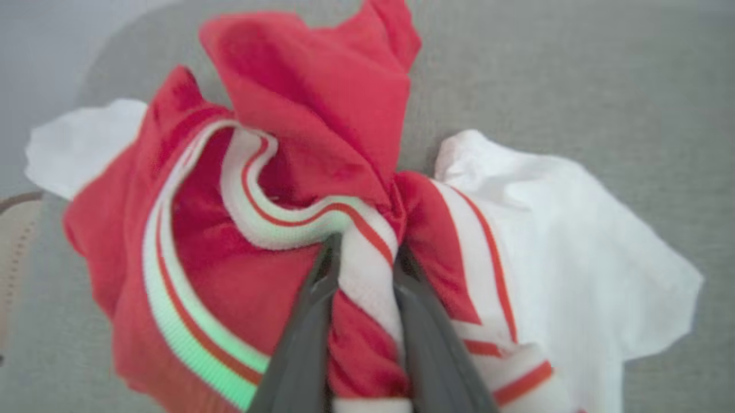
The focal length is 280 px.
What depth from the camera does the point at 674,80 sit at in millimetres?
145

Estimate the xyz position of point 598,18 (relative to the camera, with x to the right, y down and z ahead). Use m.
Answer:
(0.138, -0.108, 0.161)

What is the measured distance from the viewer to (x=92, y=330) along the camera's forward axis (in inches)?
5.08

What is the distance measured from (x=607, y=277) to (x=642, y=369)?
40mm

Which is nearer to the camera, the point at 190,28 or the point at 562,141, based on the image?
the point at 562,141

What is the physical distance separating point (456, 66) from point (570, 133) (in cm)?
6.8

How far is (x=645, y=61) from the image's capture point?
5.90 inches

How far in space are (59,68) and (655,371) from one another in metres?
0.377

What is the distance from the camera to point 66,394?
12.2cm

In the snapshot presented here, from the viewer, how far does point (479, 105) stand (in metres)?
0.145

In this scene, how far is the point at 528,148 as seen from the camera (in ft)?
0.449

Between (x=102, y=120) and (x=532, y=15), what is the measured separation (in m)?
0.264

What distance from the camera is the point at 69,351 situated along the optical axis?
12.7 cm

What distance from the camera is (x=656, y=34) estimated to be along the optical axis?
0.513ft

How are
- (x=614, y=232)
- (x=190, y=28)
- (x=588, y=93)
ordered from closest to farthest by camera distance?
1. (x=614, y=232)
2. (x=588, y=93)
3. (x=190, y=28)

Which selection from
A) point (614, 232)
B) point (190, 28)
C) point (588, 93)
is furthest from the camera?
point (190, 28)

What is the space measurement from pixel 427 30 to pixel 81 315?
0.238 meters

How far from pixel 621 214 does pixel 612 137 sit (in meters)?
0.041

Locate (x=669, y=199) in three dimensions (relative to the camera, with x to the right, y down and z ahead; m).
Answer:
(0.142, 0.001, 0.126)

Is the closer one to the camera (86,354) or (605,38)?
(86,354)

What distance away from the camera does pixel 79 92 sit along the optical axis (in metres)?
0.171

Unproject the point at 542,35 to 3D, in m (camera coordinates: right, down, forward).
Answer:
(0.101, -0.094, 0.158)

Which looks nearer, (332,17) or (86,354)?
(86,354)
